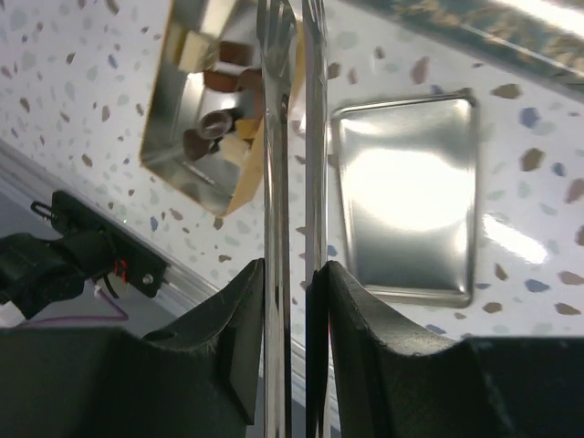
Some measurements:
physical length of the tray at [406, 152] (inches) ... 8
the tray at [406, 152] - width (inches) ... 5
